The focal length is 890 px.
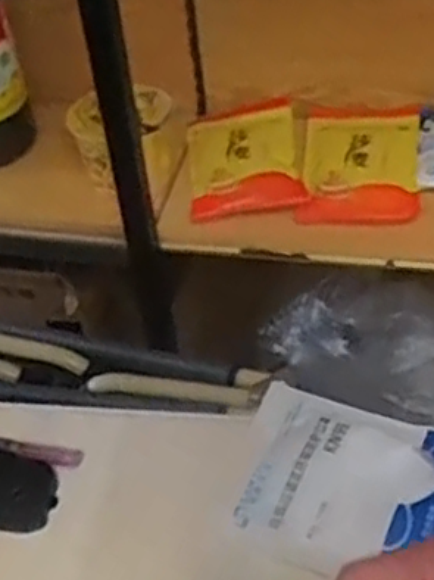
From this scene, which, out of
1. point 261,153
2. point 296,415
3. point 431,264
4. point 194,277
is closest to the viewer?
point 296,415

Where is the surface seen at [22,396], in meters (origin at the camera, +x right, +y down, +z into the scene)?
(-0.220, 0.121, 1.023)

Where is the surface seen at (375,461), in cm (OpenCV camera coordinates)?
(10.9, 11.8, 61.0)

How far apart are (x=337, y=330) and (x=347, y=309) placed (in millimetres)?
31

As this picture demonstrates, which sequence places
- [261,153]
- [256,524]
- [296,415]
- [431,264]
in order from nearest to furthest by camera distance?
[256,524]
[296,415]
[431,264]
[261,153]

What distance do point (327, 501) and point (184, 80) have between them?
88.0cm

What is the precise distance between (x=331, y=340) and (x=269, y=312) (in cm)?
12.3

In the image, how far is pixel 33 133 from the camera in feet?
4.167

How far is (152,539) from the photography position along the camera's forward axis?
60.3 cm

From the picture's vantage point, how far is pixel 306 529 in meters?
0.576

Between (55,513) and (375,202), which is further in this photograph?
(375,202)

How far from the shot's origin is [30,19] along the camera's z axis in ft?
3.948

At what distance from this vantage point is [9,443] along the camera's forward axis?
2.153 ft

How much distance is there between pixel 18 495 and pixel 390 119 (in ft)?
2.528

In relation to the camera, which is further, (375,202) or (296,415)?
(375,202)

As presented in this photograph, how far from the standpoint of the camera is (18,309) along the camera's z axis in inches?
53.09

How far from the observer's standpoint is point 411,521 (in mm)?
563

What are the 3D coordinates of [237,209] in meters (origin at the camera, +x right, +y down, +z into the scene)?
(0.026, -0.100, 1.113)

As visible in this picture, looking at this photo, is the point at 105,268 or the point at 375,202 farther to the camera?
the point at 105,268

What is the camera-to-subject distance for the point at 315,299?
3.978 ft

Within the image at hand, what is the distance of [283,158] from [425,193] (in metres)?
0.186

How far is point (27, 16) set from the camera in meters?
1.199

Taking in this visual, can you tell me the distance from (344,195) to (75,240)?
34.0 centimetres
